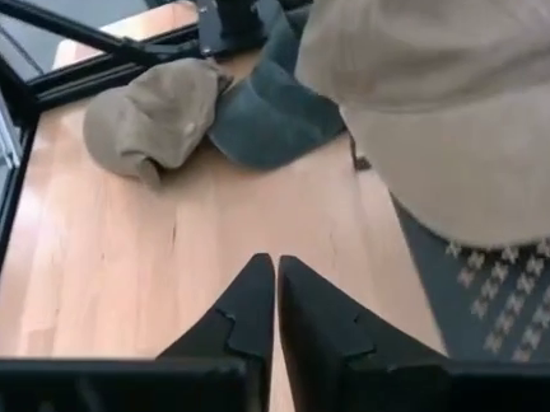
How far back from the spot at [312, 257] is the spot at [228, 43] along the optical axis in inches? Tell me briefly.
Just about 6.7 inches.

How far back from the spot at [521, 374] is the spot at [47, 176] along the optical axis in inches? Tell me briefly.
Just about 20.1 inches.

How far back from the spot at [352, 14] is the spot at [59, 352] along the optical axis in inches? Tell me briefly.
Just about 6.5 inches.

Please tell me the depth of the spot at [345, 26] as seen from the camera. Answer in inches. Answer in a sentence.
It's 9.2 inches away.

